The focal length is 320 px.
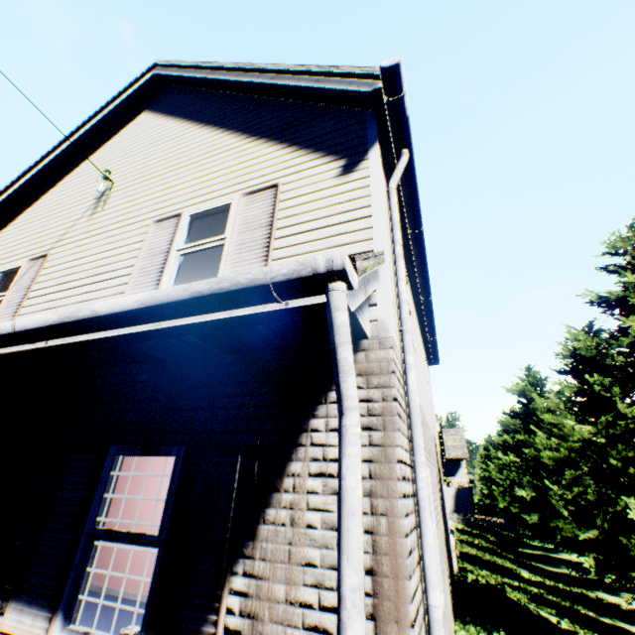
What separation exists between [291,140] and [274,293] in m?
4.10

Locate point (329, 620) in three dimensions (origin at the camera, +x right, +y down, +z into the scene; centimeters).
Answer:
(8, 205, 214)

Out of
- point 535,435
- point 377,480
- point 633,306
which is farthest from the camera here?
point 535,435

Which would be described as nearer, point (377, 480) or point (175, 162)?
point (377, 480)

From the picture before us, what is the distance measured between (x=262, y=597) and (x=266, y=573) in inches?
5.6

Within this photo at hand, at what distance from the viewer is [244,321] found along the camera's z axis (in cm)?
217

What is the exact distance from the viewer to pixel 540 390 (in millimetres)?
23172

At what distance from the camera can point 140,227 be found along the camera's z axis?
213 inches

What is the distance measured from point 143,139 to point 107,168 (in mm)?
1030

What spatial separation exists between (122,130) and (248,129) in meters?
4.49

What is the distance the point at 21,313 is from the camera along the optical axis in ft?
18.3

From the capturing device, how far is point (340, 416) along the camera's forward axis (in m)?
1.59

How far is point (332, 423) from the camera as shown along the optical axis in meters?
2.74

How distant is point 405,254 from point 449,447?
44270 millimetres

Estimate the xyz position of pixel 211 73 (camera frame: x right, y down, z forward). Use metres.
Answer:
(-2.10, -4.83, 6.30)

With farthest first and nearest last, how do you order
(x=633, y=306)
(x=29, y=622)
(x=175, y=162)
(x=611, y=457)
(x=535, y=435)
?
(x=535, y=435)
(x=611, y=457)
(x=633, y=306)
(x=175, y=162)
(x=29, y=622)

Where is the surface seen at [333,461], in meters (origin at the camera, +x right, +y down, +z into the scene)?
(0.13, 1.18, 2.59)

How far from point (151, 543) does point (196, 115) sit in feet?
24.3

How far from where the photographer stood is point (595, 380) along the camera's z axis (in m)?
12.4

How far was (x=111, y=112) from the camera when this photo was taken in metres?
7.68

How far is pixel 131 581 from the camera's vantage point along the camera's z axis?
268 inches

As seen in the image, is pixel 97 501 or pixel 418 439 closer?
pixel 418 439
